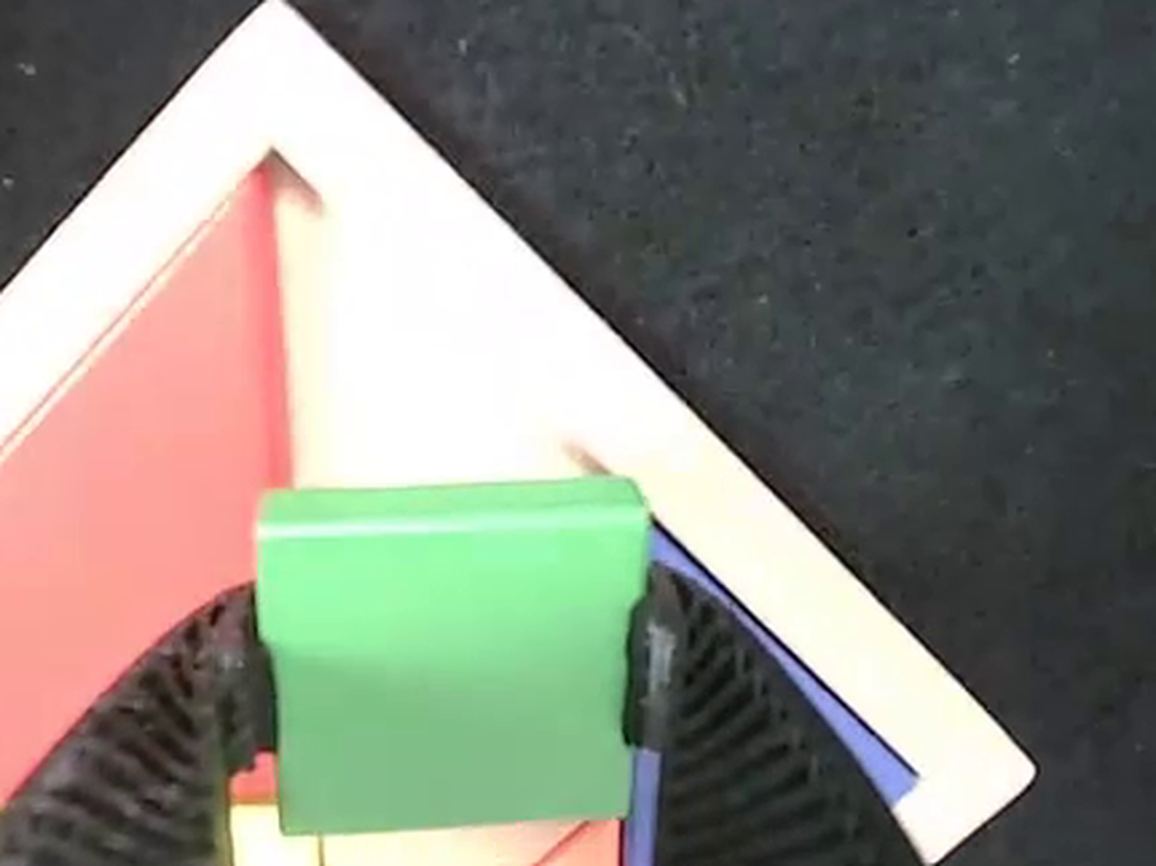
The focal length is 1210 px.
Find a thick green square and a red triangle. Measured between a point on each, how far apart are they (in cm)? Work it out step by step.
Thick green square: at (441, 623), depth ≈ 12.2 cm
Red triangle: at (105, 518), depth ≈ 13.7 cm
Gap across the image ≈ 4.0 cm
Depth gap = 13.7 - 12.2 = 1.5 cm
Distance = √(gap across the image² + depth gap²) = √(4.0² + 1.5²) = 4.3 cm
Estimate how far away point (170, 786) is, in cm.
9.8
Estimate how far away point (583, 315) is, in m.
0.135
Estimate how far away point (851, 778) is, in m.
0.101
